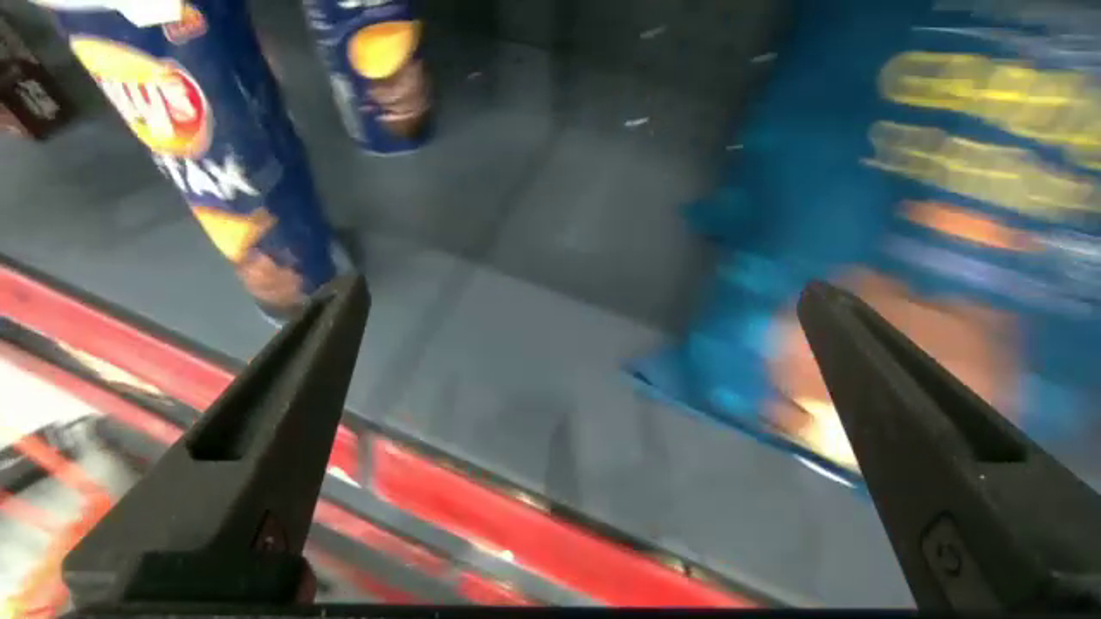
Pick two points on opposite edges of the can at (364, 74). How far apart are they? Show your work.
Real size ~ 6.2 cm
Edge pixels: (330, 79), (424, 68)
Size in pixels = sqrt((424 - 330)**2 + (79 - 68)**2) = 95 px
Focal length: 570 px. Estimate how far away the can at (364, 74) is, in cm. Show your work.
Distance from the camera = focal length * real size / size in pixels = 570 * 6.2 / 95 = 37.2 cm
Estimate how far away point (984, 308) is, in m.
0.239
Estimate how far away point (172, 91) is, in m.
0.204
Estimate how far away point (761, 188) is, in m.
0.285
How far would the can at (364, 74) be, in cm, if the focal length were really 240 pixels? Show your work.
Distance from the camera = focal length * real size / size in pixels = 240 * 6.2 / 95 = 15.7 cm
